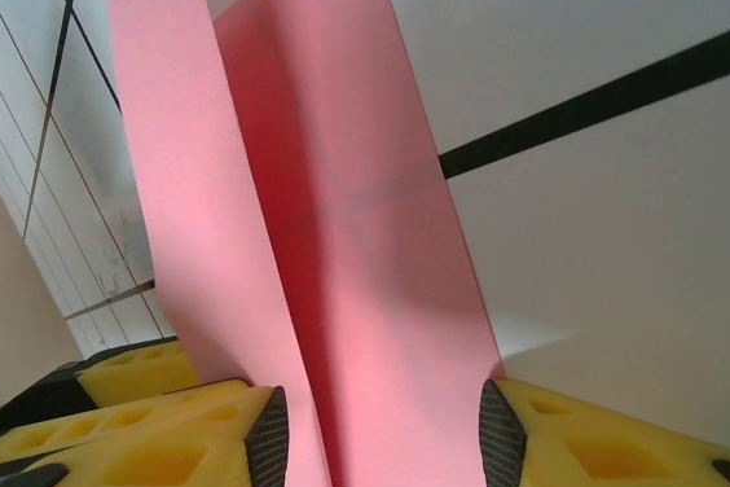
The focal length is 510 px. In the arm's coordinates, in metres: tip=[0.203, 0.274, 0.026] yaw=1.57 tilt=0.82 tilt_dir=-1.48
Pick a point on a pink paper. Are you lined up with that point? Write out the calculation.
Pink paper: pixel (370, 254)
Spot straight below the gripper: (433, 370)
Offset right in the image ≈ -0.017 m
Offset up in the image ≈ 0.019 m
Image right, in the arm's axes = (cos(yaw), sin(yaw)) = (cos(1.57), sin(1.57)) = (0.001, 1.000)
Image up, in the arm's axes = (-sin(yaw), cos(yaw)) = (-1.000, 0.001)
Move = offset right * image right + offset up * image up = -0.017 * (0.001, 1.000) + 0.019 * (-1.000, 0.001) = (-0.019, -0.017) m
Target = tip + move = (0.203, 0.274) + (-0.019, -0.017) = (0.184, 0.257) m
Length of the move = sqrt((-0.019)^2 + (-0.017)^2) = 0.025 m
Lined up (within 0.02 m)? 0.025 >= 0.02, so no
